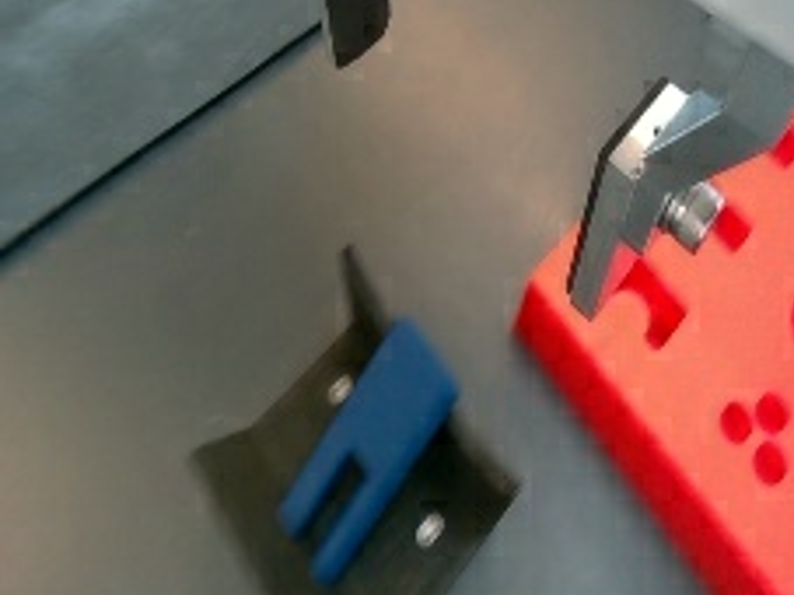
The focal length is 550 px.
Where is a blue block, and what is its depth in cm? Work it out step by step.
Position in the image: (393, 411)
Edges: (330, 430), (403, 477)
Size in pixels = √((403 − 330)² + (477 − 430)²) = 87 px
Actual size ≈ 4.1 cm
Depth = focal length × actual size / size in pixels = 550 × 4.1 / 87 = 25.9 cm
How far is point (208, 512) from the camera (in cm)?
29.2
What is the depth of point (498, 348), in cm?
33.6
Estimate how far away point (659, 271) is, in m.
0.305
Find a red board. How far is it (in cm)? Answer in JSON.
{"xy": [743, 386], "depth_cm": 28.2}
